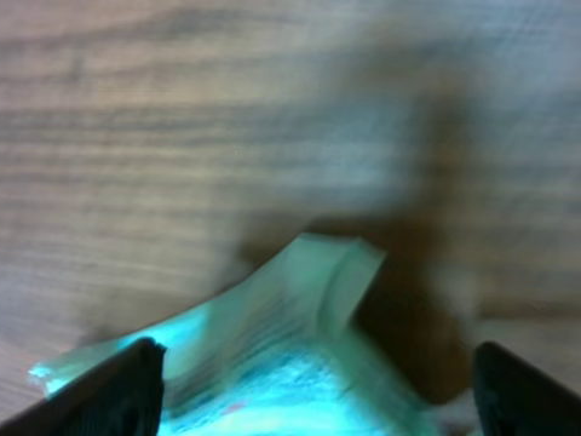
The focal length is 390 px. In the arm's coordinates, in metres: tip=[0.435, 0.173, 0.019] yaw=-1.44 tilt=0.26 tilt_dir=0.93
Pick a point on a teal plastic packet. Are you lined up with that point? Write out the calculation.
Teal plastic packet: pixel (275, 371)
Going straight down, the gripper lands at: (326, 360)
Error right in the image ≈ -0.013 m
Error up in the image ≈ -0.004 m
Image right, in the arm's axes = (cos(yaw), sin(yaw)) = (cos(-1.44), sin(-1.44)) = (0.130, -0.991)
Image up, in the arm's axes = (-sin(yaw), cos(yaw)) = (0.991, 0.130)
Move = error right · image right + error up · image up = -0.013 · (0.130, -0.991) + (-0.004) · (0.991, 0.130) = (-0.006, 0.012) m
New position = tip + move = (0.435, 0.173) + (-0.006, 0.012) = (0.429, 0.185) m
Length of the move = √((-0.006)² + 0.012²) = 0.013 m
Lined up (within 0.02 m)? 0.013 < 0.02, so yes
